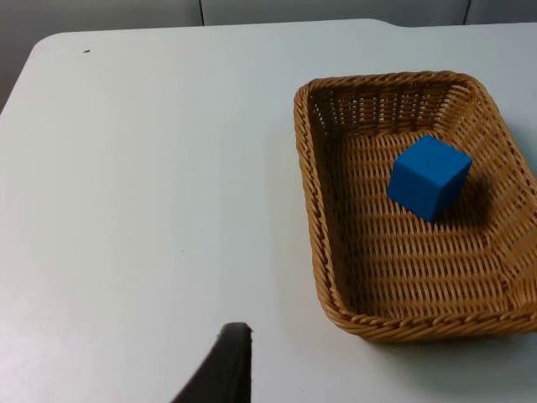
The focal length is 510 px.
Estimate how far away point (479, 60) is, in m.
0.680
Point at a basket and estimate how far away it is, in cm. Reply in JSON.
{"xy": [309, 192], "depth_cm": 44.9}
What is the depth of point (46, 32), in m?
0.825
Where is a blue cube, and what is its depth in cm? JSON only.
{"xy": [429, 177], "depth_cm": 45.5}
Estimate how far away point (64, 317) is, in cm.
44.9
